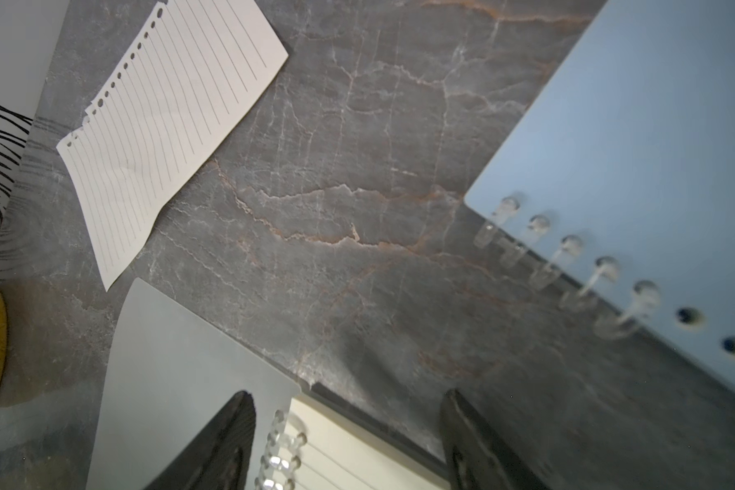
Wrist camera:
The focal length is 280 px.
Is a leftward sweep from the image centre the one that risks meeting the notebook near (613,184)? Answer: no
Which way would a fan aimed from the notebook at the lined page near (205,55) push the air, left or right as seen by the camera? Answer: left
Within the frame, could more equal-width items be lined up side by side to the right of the lined page than to its left? Answer: yes
Going from the bottom of the image toward the top, which do you get to later: the notebook or the lined page? Answer: the lined page
If the notebook were perfectly sharp in this shot, would any blur on the lined page come from it being behind the focus or in front of the focus? Answer: behind the focus
